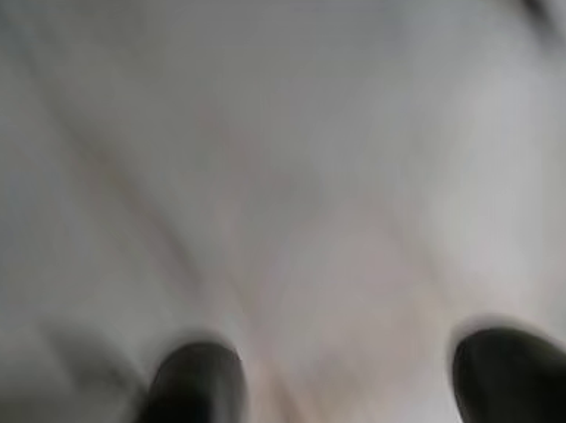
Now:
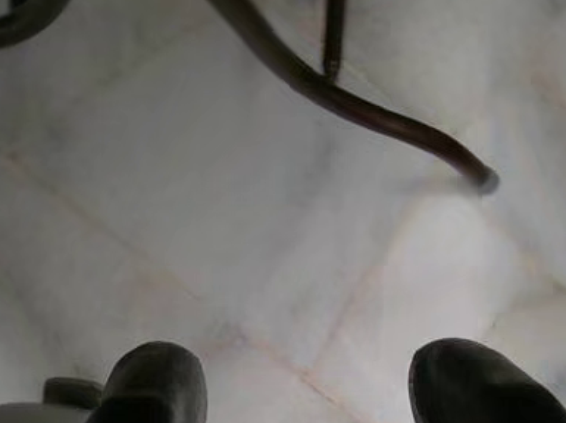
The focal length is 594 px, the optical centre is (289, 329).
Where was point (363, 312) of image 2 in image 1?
[437, 155]
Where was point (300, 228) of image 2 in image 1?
[368, 80]
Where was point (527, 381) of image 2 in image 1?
on the gripper
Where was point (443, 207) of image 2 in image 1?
[504, 49]
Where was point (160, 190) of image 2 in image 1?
[233, 55]
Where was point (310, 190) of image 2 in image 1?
[374, 43]
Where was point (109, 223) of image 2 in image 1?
[187, 91]
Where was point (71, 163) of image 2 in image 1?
[148, 39]
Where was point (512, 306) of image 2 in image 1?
out of view
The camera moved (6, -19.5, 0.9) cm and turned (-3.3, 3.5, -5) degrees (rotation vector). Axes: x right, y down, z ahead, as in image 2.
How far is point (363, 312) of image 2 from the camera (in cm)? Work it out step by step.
Same point in image 1: (437, 155)
Lens distortion: small
Without the rotation = (437, 155) rotated by (3.3, -3.5, 5) degrees = (417, 132)
Parallax in y = 132 - 312 = -180 px
Pixels from centre = 132 - 329 = -197 px
Depth = (focal length · move down - pixels from centre · move ahead) / parallax = (594 · (-19.5) - (-197) · 0.9) / (-180) = (-11583 - (-177.3)) / (-180) = -11405.7 / (-180) = 63.4 cm
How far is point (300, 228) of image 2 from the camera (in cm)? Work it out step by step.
Same point in image 1: (368, 80)
Lens distortion: small
Without the rotation = (368, 80) rotated by (3.3, -3.5, 5) degrees = (356, 47)
Parallax in y = 47 - 228 = -181 px
Pixels from centre = 47 - 329 = -282 px
Depth = (focal length · move down - pixels from centre · move ahead) / parallax = (594 · (-19.5) - (-282) · 0.9) / (-181) = (-11583 - (-253.8)) / (-181) = -11329.2 / (-181) = 62.6 cm
